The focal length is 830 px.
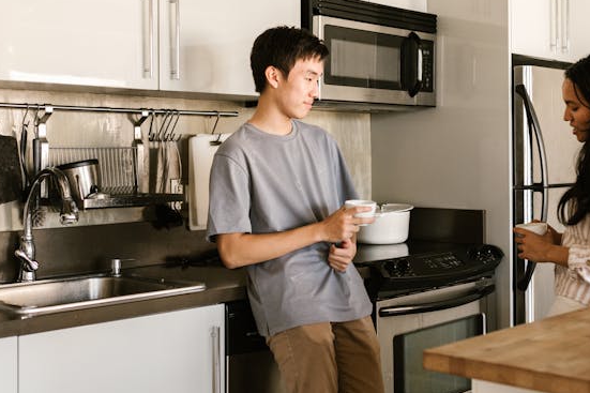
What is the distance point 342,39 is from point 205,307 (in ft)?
4.11

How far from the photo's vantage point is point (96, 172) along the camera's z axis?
2659 millimetres

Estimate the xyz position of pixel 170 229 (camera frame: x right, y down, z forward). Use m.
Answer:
(-0.43, 0.12, 2.89)

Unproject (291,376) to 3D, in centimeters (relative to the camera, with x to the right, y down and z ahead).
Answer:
(-1, 48, 222)

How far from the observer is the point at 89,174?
2.56 metres

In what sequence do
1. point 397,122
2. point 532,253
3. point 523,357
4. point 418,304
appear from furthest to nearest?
point 397,122 > point 418,304 > point 532,253 > point 523,357

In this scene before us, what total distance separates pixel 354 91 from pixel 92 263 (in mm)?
1165

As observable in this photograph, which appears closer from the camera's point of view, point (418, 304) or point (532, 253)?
point (532, 253)

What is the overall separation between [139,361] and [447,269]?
1236 millimetres

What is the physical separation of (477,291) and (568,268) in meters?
1.05

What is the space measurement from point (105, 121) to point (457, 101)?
144 centimetres

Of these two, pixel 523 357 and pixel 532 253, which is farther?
pixel 532 253

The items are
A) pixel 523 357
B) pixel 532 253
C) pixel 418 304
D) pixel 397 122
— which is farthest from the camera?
pixel 397 122

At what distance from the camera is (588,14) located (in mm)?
3754

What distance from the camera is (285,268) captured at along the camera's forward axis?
2.22 metres

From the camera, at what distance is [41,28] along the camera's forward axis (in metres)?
2.28

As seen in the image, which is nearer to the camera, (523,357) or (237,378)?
(523,357)

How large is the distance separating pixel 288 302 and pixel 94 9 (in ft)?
3.29

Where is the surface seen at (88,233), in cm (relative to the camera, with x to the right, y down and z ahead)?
(-66, 12, 267)

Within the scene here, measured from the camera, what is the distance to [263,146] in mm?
2246

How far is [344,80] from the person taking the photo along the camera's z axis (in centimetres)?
310

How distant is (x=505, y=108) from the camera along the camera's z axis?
10.5 ft

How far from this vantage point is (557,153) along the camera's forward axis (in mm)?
3309
